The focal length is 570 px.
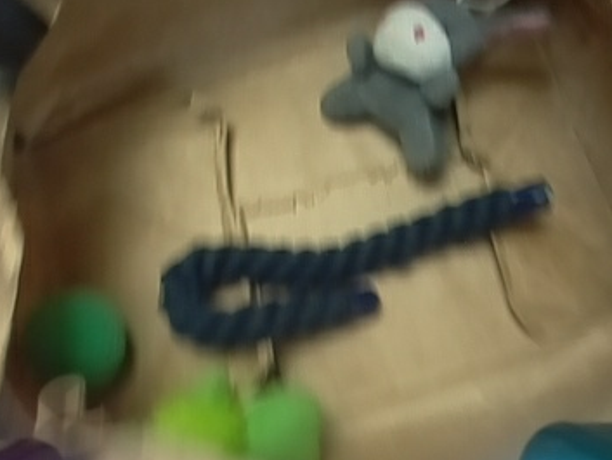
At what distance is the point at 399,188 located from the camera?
0.251 m

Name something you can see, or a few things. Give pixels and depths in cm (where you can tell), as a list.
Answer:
- gray animal (415,73): 22.2 cm
- dark green ball (80,339): 22.1 cm
- light green plush toy (243,424)

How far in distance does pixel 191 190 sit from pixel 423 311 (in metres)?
0.113

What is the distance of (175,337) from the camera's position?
237 millimetres

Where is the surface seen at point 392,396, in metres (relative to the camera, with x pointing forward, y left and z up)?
(0.231, -0.036, -0.068)

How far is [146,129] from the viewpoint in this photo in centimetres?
25.8

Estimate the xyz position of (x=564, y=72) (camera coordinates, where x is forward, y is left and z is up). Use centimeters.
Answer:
(25.7, -11.4, 7.0)

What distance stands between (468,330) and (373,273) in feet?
0.151

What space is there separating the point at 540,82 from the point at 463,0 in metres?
0.055

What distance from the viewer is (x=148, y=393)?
23.2 cm

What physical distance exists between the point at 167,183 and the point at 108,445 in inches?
5.79

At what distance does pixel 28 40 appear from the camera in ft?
0.581

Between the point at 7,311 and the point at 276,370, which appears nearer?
the point at 7,311

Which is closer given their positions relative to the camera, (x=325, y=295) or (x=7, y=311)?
(x=7, y=311)

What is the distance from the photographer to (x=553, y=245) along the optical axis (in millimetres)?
243

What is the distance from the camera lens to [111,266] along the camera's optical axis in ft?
0.807

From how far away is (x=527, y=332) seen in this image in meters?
0.235
